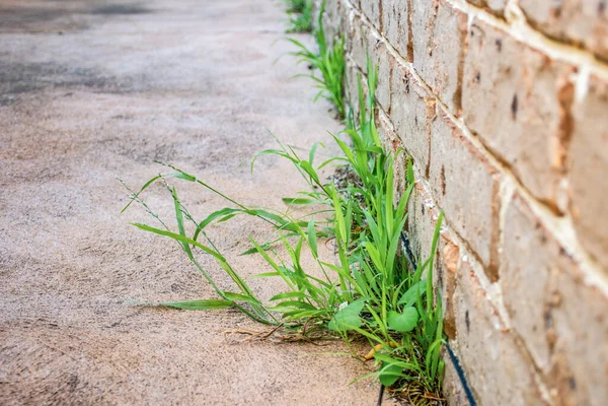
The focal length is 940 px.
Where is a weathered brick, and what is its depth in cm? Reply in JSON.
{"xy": [519, 108], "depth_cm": 55.1}
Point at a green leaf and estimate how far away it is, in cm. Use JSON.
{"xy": [200, 305], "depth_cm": 81.6}
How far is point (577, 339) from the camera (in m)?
0.499
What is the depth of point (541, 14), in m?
0.523
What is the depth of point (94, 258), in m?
0.915
